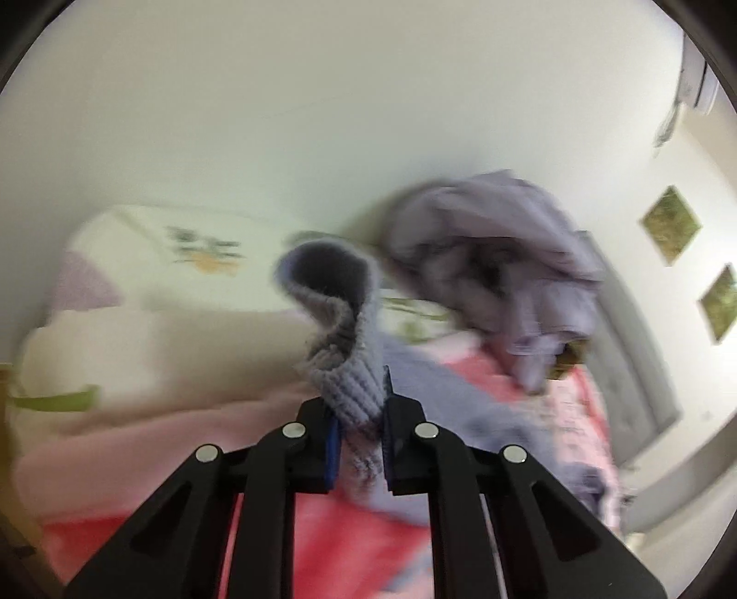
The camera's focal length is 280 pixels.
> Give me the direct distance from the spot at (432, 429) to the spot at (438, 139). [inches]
Approximately 16.4 in
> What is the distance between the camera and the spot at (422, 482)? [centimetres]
Approximately 6.4 cm
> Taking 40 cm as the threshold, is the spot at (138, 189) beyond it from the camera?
No
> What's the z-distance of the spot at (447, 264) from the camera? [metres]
Approximately 0.484 m
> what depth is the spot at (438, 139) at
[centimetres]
Approximately 35.9 cm
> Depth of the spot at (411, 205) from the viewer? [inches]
Approximately 17.0 in
